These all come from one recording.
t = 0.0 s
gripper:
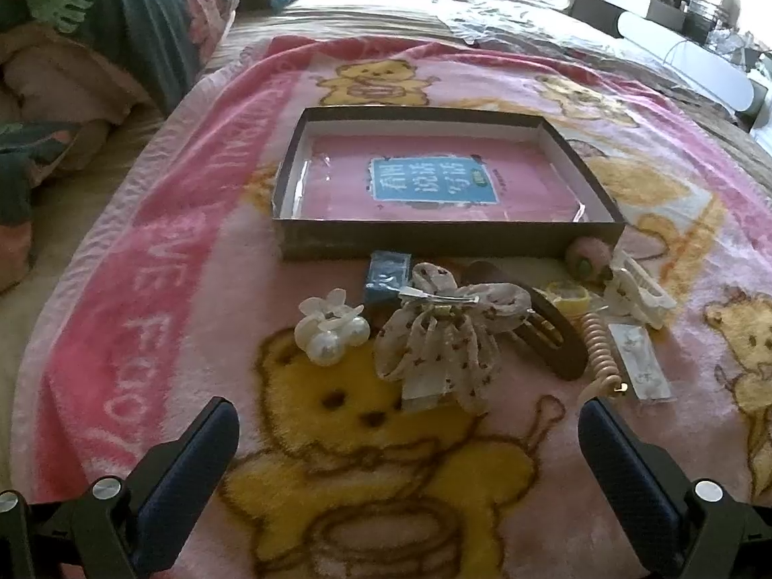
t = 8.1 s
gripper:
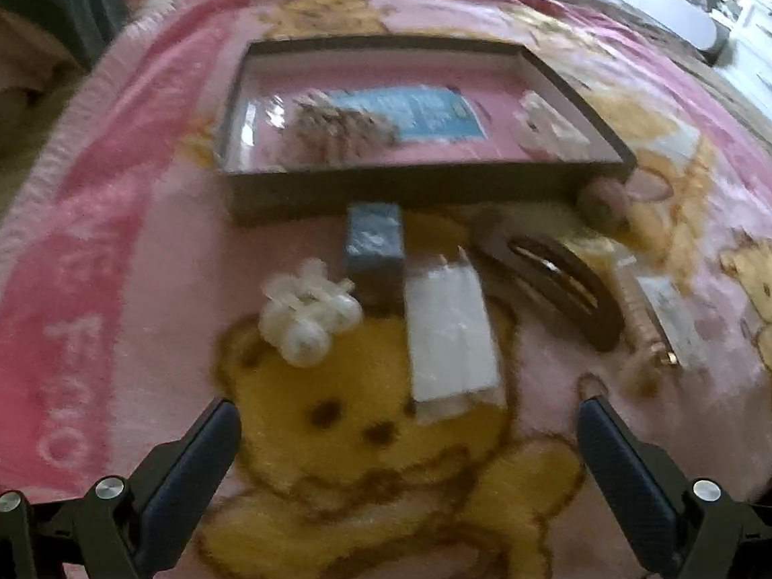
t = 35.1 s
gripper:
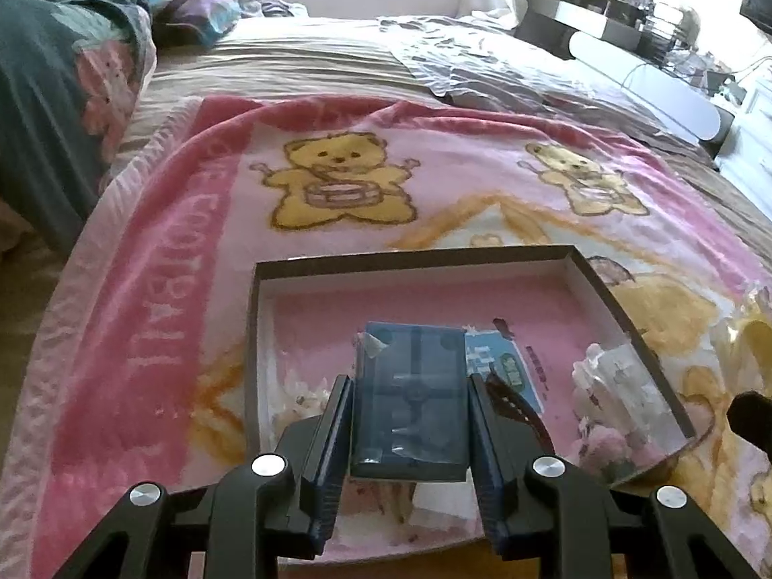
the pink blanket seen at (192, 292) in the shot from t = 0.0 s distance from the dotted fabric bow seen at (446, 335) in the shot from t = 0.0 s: 19.8cm.
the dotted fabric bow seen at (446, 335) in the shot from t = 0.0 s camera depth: 23.1cm.
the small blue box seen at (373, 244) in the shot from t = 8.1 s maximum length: 6.1cm.
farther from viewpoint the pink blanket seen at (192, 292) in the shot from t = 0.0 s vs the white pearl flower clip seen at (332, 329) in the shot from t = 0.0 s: The pink blanket.
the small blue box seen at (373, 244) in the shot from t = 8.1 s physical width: 3.1cm.
